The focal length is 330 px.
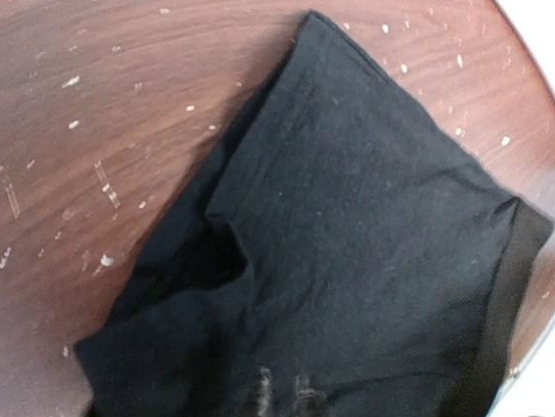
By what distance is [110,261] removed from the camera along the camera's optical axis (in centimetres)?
10.7

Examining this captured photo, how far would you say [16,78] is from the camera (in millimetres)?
94

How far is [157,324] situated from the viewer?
11.0cm

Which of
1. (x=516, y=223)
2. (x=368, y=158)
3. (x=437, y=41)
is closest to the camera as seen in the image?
(x=368, y=158)

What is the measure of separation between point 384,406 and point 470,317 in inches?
3.22

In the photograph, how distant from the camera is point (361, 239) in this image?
14.6cm

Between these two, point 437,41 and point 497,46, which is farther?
point 497,46

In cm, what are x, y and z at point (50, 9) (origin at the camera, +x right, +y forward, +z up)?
(-9.6, 9.9, 8.6)

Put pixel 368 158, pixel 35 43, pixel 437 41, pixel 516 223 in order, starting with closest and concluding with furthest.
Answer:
pixel 35 43, pixel 368 158, pixel 437 41, pixel 516 223

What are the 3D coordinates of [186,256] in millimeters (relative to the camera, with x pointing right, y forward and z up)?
(-34, 117, -18)

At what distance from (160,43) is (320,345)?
5.73 inches

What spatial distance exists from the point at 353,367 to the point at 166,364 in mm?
87

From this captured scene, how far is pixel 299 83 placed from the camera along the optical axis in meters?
0.138

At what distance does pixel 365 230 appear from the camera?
14.6 cm

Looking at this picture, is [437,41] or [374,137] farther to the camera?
[437,41]

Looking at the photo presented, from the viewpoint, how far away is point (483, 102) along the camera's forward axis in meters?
0.191

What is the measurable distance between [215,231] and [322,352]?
7.2 centimetres

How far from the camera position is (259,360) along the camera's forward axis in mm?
124

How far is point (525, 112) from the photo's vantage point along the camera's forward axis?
0.713 ft

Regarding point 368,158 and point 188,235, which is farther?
point 368,158

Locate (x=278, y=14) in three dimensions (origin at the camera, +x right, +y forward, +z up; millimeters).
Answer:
(1, 137, 92)

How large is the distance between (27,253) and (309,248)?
4.42 inches
